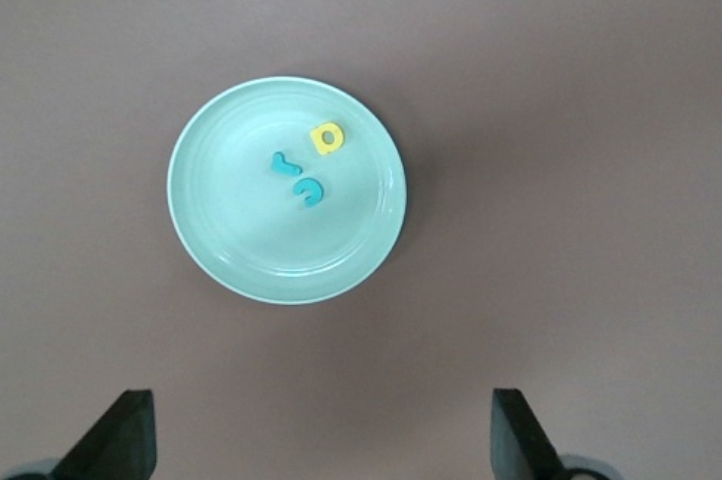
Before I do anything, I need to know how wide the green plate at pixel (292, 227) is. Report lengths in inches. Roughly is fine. 8 in
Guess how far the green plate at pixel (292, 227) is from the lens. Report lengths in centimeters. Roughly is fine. 50 cm
